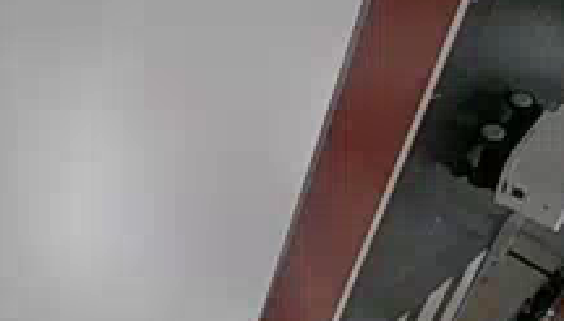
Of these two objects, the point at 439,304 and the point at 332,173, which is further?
the point at 439,304

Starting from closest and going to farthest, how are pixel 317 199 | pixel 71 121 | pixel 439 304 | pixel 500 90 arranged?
1. pixel 71 121
2. pixel 317 199
3. pixel 500 90
4. pixel 439 304

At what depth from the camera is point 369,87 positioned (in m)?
2.43

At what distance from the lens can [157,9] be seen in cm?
28.7

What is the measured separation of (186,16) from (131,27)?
0.04 m

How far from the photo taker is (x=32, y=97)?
0.25 metres

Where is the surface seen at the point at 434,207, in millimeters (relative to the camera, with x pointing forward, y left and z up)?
(4057, -1013, -313)

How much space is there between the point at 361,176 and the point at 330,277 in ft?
2.12

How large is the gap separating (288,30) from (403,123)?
260.8 centimetres

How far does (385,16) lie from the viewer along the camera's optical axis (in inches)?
89.16

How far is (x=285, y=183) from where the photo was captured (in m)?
0.48

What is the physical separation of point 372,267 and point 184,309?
324.7 cm

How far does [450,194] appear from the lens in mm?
4229

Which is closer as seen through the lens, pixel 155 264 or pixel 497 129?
pixel 155 264

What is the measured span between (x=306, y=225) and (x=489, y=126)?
195.8 cm

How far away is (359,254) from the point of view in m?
3.28

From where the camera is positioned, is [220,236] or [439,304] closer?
[220,236]

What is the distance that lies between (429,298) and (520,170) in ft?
5.96

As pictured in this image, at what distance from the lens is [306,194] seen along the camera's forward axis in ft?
8.04

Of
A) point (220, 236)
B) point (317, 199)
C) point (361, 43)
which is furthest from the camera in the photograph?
point (317, 199)

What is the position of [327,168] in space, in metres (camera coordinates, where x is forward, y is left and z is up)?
(2.484, -0.184, -0.031)

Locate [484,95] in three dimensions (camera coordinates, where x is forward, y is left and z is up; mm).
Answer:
(3772, -1255, 418)

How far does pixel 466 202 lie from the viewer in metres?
4.70
